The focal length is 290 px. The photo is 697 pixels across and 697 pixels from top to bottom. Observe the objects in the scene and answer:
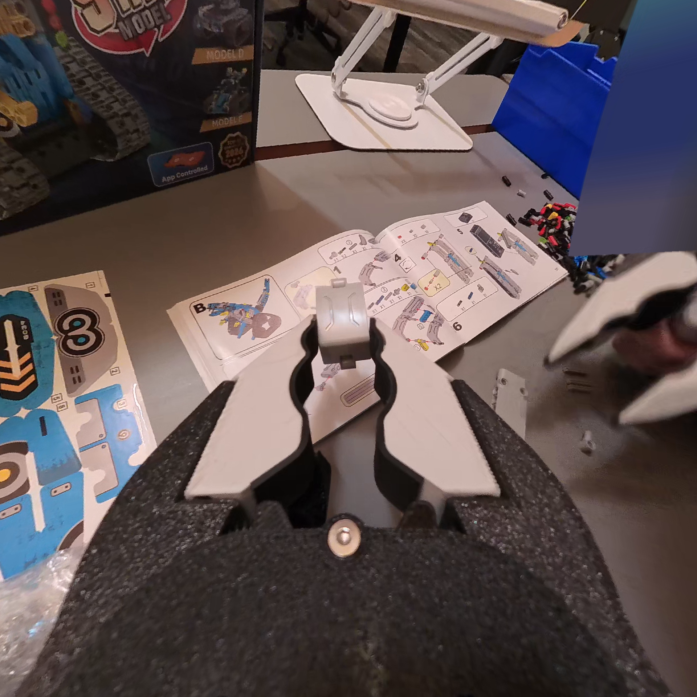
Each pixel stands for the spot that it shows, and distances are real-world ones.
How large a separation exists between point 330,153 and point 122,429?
0.328 m

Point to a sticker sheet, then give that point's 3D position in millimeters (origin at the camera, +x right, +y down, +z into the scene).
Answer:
(49, 396), at (-158, 25, 154)

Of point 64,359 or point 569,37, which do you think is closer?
point 64,359

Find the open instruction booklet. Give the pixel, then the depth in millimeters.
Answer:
(377, 286), 221 millimeters

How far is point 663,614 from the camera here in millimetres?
177

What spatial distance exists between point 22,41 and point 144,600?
0.778ft

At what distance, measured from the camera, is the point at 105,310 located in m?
0.183

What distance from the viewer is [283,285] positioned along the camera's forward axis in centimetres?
21.5

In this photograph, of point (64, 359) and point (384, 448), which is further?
point (64, 359)

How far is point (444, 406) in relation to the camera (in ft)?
0.277

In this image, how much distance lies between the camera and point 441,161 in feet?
1.253

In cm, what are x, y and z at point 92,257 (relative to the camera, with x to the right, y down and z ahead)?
(-17.3, -6.1, 19.7)

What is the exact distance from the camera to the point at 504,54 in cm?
59.5

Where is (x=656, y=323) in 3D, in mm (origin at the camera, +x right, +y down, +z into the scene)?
(214, -17, 204)

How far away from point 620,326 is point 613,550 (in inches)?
5.68

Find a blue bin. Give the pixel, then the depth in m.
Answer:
[547, 105], 0.407 m

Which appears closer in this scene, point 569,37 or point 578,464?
point 578,464

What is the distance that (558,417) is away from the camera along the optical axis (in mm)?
229

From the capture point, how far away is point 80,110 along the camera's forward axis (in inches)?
6.65

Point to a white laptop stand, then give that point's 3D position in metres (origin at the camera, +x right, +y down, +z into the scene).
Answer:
(384, 109), at (0.049, -0.318, 0.389)
